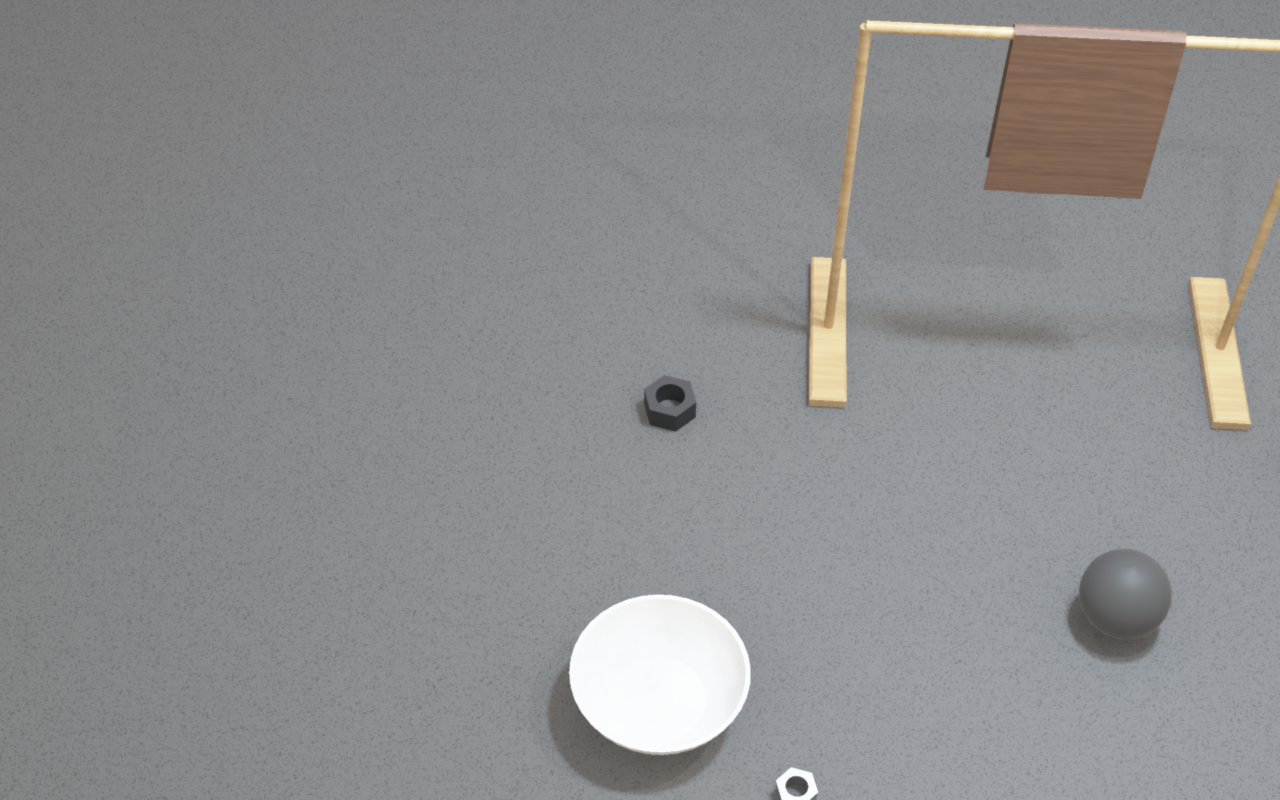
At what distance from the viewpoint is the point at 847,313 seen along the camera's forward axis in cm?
159.3

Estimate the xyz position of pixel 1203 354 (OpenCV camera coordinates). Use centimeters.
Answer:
(47.0, -3.8, 155.2)

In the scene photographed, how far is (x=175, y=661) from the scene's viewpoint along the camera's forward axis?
1.373 m

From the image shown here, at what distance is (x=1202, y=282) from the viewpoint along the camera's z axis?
160.1 cm

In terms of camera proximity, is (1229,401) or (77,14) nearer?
(1229,401)

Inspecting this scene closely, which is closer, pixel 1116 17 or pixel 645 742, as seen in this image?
pixel 645 742

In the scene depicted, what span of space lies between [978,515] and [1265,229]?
0.313 m

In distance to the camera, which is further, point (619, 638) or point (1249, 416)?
point (1249, 416)

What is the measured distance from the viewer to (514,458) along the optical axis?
1.493 metres

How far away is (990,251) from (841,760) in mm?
526

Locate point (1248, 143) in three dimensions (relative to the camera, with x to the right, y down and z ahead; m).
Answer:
(0.565, -0.238, 1.728)

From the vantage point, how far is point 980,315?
5.223ft

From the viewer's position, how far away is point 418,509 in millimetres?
1461

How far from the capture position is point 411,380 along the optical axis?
1544mm

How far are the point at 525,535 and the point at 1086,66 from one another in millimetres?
546

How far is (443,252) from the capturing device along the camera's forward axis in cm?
163.6

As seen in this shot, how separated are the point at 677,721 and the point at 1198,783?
1.216 ft
